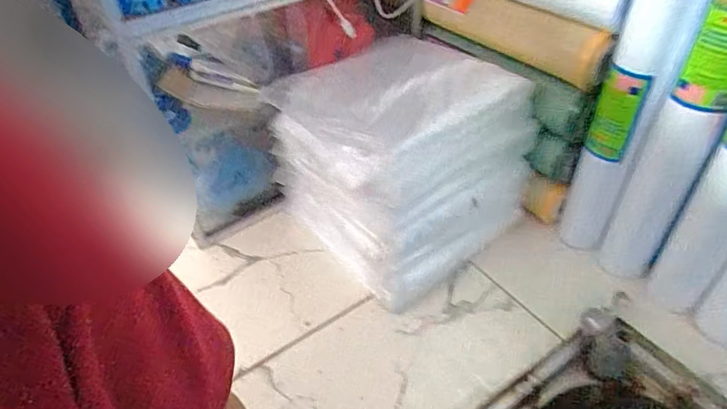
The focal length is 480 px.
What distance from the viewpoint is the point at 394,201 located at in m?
0.523

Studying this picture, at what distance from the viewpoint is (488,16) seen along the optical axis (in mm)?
621

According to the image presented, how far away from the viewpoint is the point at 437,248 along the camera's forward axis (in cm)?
58.6

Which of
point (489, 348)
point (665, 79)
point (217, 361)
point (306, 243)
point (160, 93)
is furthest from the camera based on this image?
point (306, 243)

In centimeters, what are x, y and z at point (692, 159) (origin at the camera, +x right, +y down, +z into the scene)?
(34.2, -4.6, 49.4)

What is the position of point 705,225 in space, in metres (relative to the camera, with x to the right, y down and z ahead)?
(0.378, 0.023, 0.523)

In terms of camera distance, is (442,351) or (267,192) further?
(267,192)

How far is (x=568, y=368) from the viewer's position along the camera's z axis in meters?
0.544

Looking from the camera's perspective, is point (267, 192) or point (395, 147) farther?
point (267, 192)

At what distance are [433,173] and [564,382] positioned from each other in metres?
0.280

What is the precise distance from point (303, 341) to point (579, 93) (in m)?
0.442

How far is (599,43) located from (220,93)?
18.96 inches

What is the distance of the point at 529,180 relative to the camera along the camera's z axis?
0.652 meters

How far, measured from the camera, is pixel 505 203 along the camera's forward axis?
2.084ft

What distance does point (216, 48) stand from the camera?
27.95 inches

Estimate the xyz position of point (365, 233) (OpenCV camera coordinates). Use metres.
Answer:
(0.002, 0.035, 0.567)

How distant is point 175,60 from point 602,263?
0.657 m

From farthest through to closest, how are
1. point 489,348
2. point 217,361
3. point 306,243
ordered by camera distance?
point 306,243, point 489,348, point 217,361

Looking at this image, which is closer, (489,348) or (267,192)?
(489,348)

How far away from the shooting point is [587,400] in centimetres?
54.0

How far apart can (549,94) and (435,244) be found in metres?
0.227

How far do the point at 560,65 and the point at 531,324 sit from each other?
12.28 inches

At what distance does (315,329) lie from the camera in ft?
1.917
